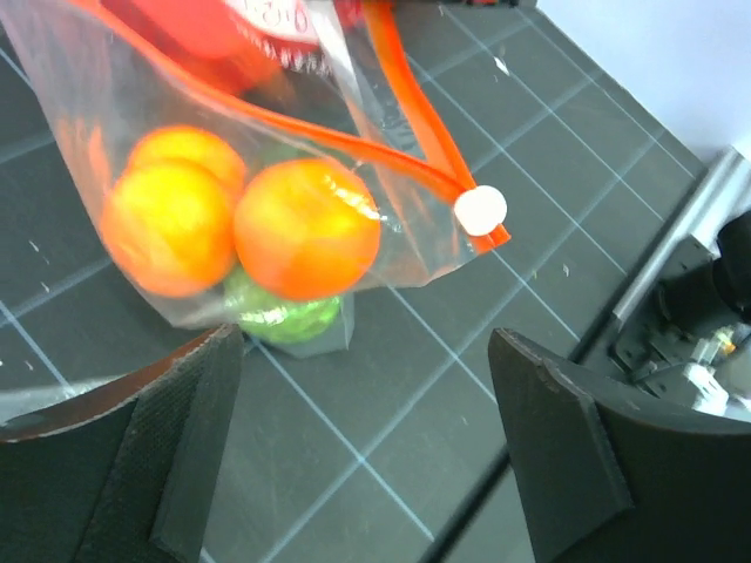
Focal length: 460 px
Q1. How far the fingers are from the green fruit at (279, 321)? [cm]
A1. The green fruit at (279, 321) is 13.0 cm away.

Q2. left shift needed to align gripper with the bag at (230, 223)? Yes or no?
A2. Yes

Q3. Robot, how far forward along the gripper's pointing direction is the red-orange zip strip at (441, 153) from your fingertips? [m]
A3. 0.061 m ahead.

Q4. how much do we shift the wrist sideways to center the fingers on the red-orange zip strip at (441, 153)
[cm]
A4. From here, 2.7 cm to the right.

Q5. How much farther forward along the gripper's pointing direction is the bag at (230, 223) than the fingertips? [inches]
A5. Roughly 3.5 in ahead of the tips.

